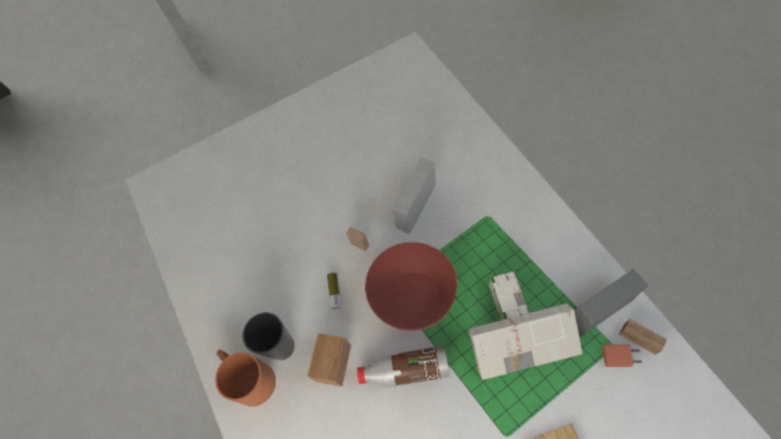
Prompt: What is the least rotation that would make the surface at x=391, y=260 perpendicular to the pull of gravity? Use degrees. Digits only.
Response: 67

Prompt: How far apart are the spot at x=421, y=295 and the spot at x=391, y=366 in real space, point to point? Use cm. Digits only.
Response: 15.9

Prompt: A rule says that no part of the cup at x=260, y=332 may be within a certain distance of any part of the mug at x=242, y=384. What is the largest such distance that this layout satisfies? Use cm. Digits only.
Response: 0.7

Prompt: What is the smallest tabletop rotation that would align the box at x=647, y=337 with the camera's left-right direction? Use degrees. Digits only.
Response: 35

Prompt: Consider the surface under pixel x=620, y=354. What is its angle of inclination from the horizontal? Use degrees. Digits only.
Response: 0

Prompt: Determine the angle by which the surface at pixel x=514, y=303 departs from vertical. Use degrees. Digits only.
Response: 90

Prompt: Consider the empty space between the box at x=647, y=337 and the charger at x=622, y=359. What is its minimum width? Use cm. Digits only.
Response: 0.9

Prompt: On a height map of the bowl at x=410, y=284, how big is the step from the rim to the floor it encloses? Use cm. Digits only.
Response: 7.2

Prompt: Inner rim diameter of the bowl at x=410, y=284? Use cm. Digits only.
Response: 16.5

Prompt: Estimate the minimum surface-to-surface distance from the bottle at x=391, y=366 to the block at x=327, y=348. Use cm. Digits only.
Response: 2.6

